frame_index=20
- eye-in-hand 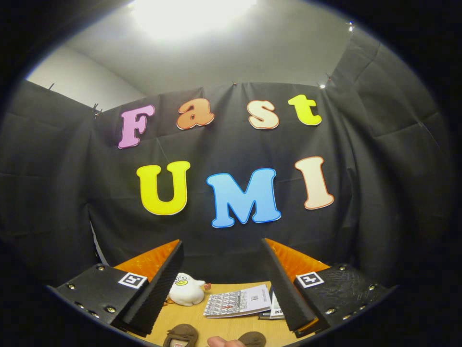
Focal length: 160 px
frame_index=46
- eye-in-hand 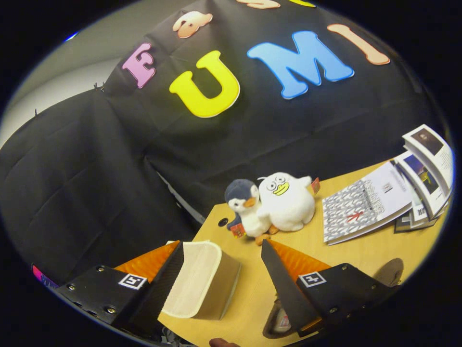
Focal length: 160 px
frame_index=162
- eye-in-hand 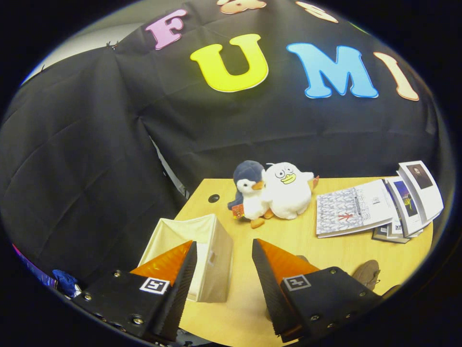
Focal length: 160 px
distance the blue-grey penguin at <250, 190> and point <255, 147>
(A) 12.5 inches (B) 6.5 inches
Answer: A
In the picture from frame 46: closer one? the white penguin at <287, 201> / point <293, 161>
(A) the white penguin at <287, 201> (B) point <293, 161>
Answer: A
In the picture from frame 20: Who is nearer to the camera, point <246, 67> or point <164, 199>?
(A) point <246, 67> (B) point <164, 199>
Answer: B
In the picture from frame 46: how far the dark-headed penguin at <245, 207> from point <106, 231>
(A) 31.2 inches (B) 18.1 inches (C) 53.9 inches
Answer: A
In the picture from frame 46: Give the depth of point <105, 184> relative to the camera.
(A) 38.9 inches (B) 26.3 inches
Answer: B
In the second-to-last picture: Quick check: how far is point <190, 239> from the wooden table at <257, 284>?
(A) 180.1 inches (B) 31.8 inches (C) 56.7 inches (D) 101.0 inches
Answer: B
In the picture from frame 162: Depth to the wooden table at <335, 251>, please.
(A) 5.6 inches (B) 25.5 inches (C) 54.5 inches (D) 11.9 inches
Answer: D
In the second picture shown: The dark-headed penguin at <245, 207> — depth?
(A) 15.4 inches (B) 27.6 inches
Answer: A
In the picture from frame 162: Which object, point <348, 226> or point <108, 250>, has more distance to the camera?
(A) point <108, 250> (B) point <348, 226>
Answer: A
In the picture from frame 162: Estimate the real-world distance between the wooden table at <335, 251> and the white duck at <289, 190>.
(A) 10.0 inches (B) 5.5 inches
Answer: A
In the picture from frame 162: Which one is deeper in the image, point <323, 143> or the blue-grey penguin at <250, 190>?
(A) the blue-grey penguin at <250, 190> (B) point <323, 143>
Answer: B
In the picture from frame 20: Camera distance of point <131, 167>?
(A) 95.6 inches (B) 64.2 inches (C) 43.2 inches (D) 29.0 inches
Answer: D
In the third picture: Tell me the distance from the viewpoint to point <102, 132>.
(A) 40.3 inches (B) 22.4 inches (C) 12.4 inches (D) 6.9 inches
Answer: B
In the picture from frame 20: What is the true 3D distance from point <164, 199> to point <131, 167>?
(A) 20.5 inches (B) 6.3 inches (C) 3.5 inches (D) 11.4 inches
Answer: D
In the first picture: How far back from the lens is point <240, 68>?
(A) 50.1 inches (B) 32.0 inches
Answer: A
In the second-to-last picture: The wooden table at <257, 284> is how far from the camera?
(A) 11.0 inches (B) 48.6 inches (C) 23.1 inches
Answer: A
